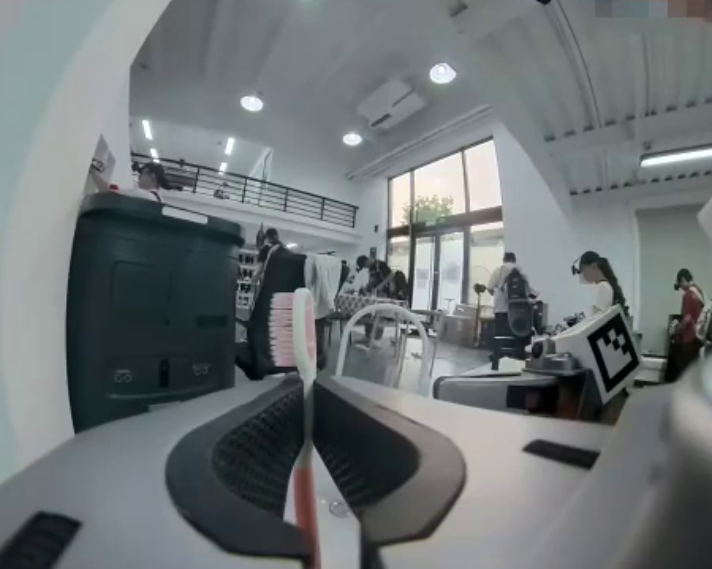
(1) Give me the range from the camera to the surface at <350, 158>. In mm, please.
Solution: Its depth is about 6756 mm.
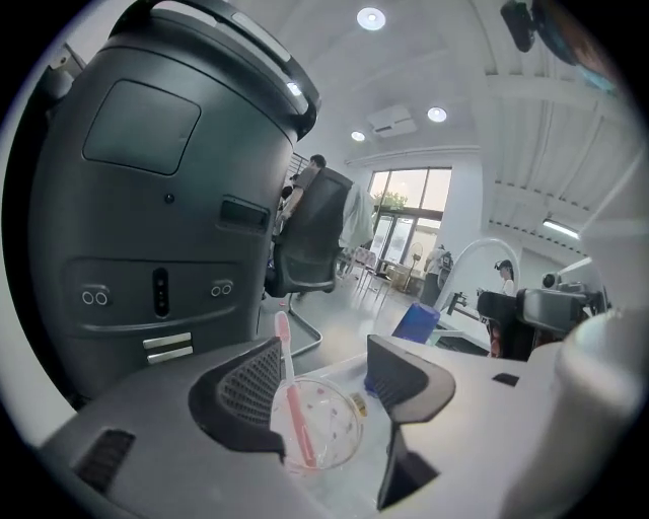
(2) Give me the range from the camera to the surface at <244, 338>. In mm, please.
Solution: Its depth is about 382 mm.
